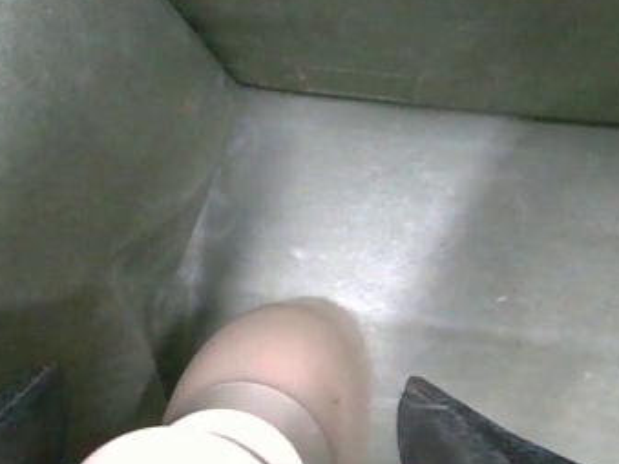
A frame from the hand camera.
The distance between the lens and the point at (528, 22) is 201 millimetres.
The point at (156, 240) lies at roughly 260 millimetres from the camera.
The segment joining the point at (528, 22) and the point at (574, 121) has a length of 122 millimetres.
